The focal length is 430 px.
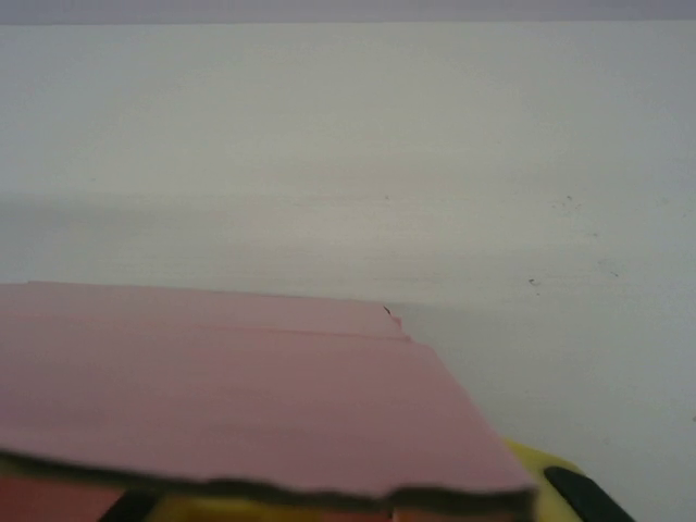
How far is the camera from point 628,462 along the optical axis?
0.156m

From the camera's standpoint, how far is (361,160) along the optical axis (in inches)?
10.82

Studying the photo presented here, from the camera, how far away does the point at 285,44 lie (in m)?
0.390

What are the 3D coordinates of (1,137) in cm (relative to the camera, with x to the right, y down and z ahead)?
(-25.1, -8.8, 30.3)

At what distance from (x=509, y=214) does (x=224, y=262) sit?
159 millimetres

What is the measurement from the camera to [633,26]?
39.3 cm

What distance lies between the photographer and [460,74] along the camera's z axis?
13.57 inches

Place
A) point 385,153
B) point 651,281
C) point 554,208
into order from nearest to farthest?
point 651,281 < point 554,208 < point 385,153

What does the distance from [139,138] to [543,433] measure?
302 millimetres

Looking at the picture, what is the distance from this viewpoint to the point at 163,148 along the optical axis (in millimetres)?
289

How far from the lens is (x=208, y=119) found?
0.311 metres

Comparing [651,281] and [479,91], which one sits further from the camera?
[479,91]

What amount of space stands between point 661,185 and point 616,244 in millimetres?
65

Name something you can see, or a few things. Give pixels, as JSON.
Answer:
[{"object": "paper box", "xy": [218, 381]}]

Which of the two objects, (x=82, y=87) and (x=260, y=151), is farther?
(x=82, y=87)

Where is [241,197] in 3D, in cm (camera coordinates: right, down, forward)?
(-6.5, -3.8, 25.5)

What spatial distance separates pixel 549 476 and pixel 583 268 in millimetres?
178

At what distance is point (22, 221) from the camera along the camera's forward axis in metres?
0.246
